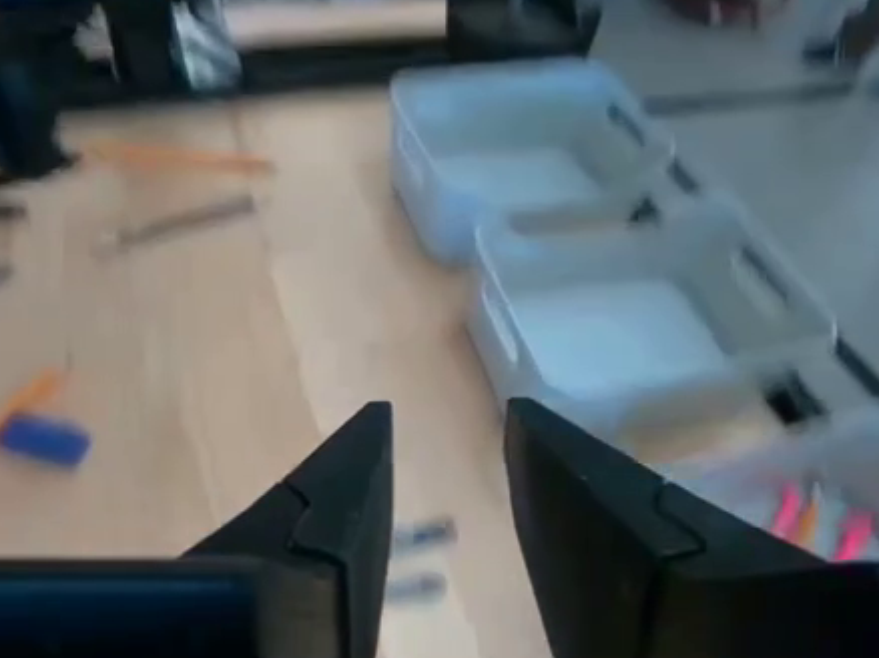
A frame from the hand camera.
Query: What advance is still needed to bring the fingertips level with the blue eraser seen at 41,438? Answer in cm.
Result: About 22.7 cm.
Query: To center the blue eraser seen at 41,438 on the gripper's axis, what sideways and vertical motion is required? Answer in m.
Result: You'd move 0.208 m to the left and 0.142 m down.
